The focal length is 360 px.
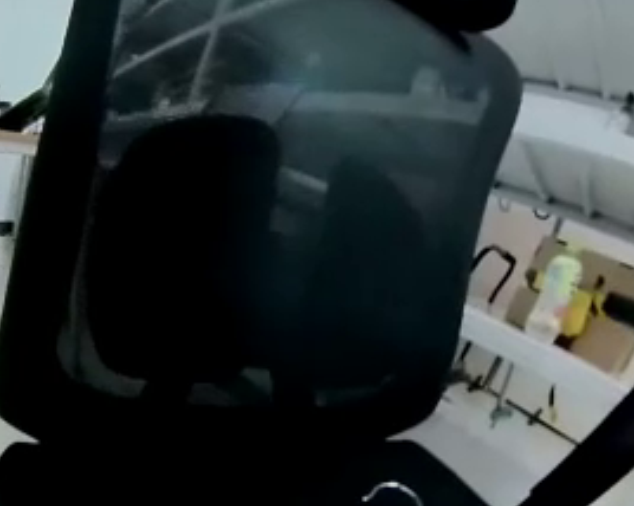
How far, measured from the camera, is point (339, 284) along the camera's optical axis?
350mm

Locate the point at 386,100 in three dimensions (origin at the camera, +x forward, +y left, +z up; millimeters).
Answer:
(375, -67, 160)

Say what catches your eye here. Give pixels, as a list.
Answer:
- black mesh-backed office chair (263, 180)

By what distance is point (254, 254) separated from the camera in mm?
319

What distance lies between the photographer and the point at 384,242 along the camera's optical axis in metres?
0.365

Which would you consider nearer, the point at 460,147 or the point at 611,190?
the point at 460,147

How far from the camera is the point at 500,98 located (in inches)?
17.02

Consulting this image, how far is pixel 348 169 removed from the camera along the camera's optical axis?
352 mm

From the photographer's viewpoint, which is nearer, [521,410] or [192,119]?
[192,119]

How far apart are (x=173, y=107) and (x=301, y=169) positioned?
0.381 feet

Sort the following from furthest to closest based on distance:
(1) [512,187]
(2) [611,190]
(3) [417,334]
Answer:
1. (1) [512,187]
2. (2) [611,190]
3. (3) [417,334]

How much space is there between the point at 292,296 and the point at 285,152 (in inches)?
5.05

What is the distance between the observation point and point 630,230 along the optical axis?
0.855m

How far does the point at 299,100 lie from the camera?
33.4 cm

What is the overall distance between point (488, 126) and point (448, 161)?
0.283 feet

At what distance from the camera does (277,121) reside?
325mm

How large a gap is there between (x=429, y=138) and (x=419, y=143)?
0.015 metres

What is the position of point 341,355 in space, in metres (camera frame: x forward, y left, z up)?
(0.359, -0.025, -0.105)
